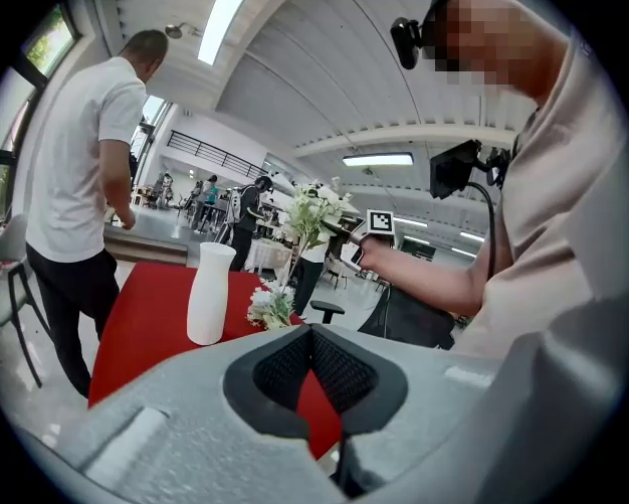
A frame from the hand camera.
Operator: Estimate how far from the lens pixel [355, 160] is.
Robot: Around 2331 mm
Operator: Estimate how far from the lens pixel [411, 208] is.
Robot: Around 4161 mm
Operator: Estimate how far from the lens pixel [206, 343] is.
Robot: Around 295 mm
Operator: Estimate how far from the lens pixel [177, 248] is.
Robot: Around 2021 mm
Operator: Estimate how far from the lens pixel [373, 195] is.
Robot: Around 4309 mm
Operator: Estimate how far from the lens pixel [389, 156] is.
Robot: Around 1880 mm
